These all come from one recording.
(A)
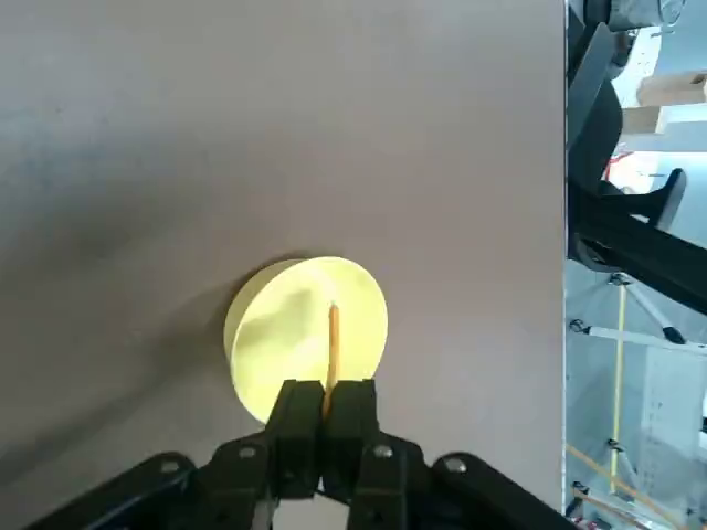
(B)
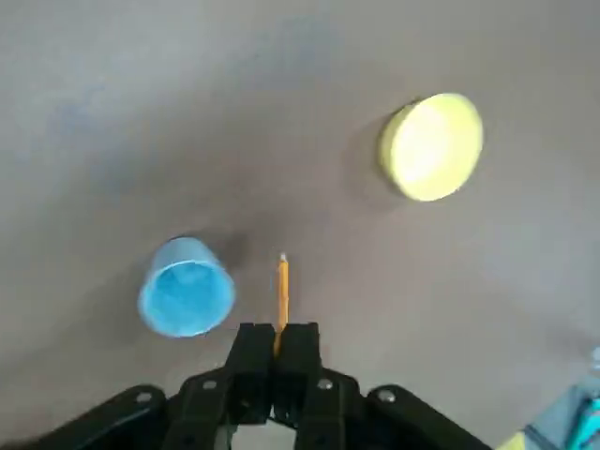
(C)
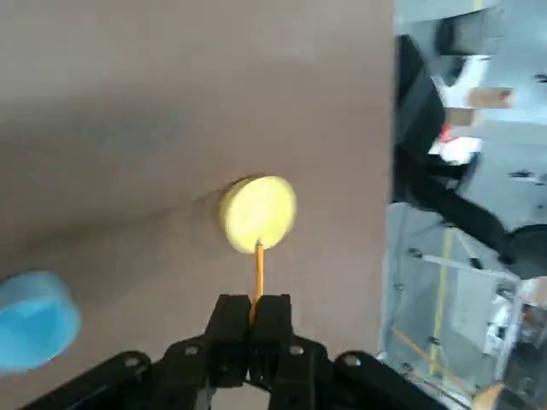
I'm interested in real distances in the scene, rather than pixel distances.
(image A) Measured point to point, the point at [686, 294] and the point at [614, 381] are 218.0 cm apart.
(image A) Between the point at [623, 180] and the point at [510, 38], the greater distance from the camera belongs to the point at [623, 180].
